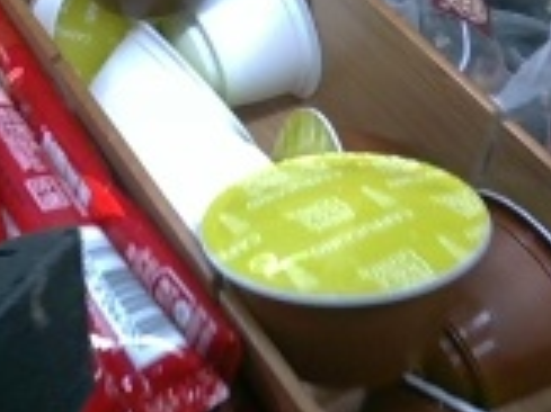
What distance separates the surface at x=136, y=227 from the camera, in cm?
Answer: 15.2 centimetres
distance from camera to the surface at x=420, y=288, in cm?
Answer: 11.8 centimetres
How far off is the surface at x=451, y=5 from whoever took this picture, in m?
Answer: 0.190 metres
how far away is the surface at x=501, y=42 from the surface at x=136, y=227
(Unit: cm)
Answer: 11.2 centimetres
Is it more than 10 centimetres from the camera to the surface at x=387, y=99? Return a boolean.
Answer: true
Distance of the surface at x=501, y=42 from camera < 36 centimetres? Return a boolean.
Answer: true
